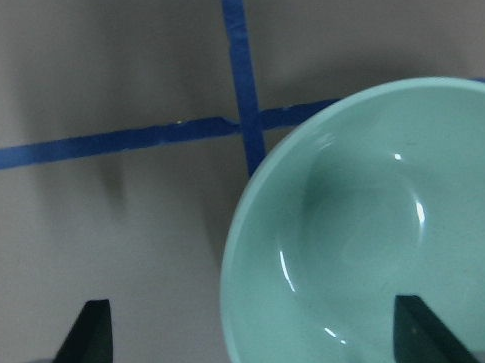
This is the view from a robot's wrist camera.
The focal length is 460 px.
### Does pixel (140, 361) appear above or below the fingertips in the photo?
below

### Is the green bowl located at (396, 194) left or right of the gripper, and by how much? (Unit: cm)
right: 6.4

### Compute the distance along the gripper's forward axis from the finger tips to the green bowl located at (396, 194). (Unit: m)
0.038

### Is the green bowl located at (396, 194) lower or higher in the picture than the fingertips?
higher

